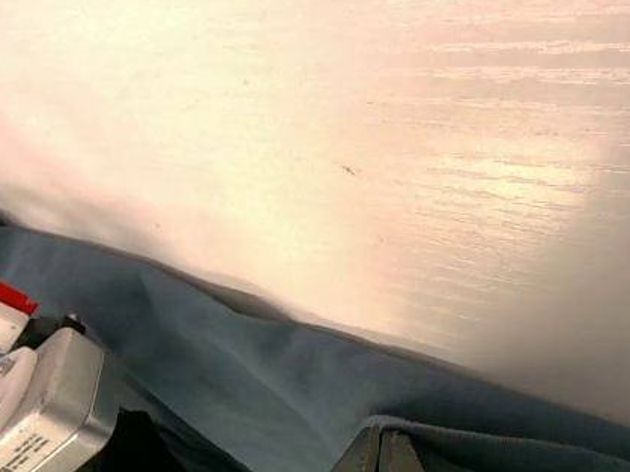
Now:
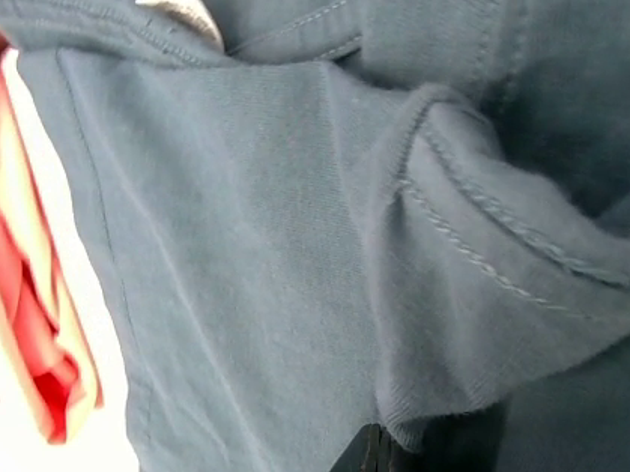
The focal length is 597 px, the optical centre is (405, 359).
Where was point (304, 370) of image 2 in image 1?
out of view
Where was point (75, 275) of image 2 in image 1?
out of view
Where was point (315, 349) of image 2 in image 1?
out of view
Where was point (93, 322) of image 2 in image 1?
out of view
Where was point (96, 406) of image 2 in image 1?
out of view
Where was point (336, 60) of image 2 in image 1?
out of view
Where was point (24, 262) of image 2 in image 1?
out of view
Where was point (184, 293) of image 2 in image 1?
out of view
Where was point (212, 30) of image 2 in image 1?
out of view
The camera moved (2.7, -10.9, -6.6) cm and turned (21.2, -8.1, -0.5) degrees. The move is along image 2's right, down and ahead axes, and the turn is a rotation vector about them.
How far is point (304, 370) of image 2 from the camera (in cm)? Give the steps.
In image 1: out of view, so can't triangulate
Estimated depth ≈ 17.3 cm
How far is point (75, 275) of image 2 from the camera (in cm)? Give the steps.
In image 1: out of view, so can't triangulate
Estimated depth ≈ 28.6 cm
